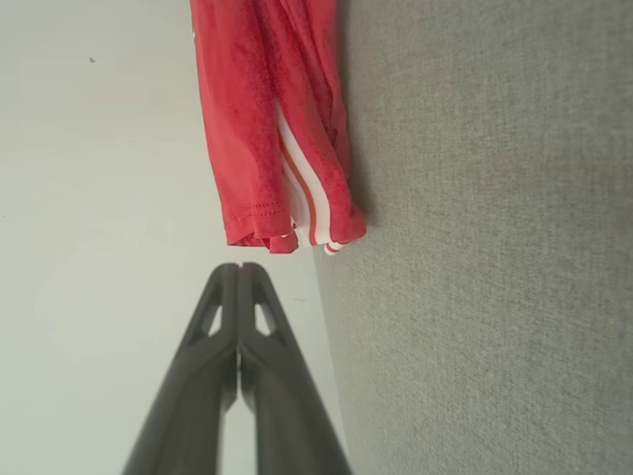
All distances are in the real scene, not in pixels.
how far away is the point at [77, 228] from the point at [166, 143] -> 16.3 centimetres.
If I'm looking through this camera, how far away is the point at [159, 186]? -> 55.3 centimetres.
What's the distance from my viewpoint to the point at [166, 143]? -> 53.9 centimetres.
